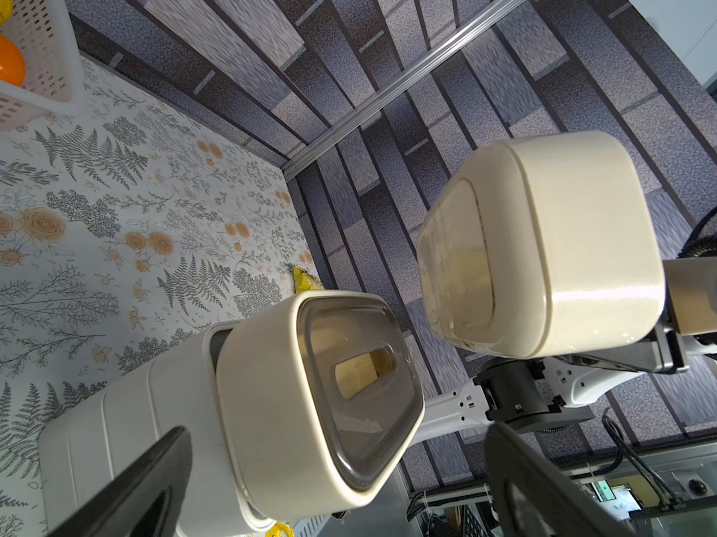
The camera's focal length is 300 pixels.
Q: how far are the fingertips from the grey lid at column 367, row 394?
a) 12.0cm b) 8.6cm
a

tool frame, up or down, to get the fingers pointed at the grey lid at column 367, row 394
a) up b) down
b

